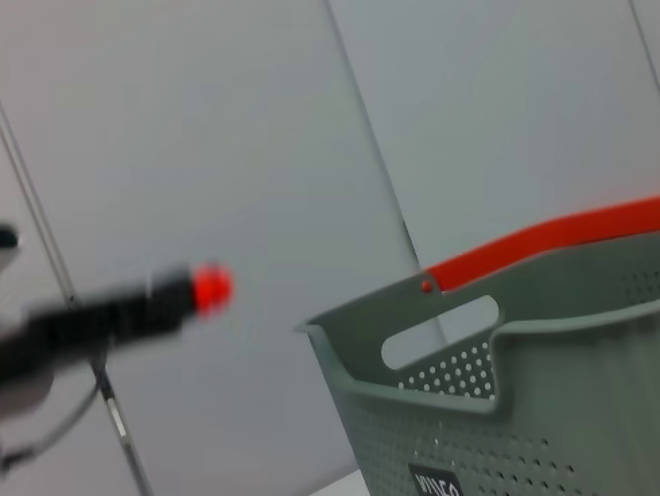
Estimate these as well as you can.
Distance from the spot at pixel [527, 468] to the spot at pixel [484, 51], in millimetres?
about 453 mm
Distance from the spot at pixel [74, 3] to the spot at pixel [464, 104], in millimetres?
about 396 mm
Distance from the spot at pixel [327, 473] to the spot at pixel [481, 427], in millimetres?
about 520 mm
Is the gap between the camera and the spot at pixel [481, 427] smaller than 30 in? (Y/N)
Y
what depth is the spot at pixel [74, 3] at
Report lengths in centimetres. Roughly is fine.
about 82 cm
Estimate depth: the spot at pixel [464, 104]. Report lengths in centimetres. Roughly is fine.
about 77 cm
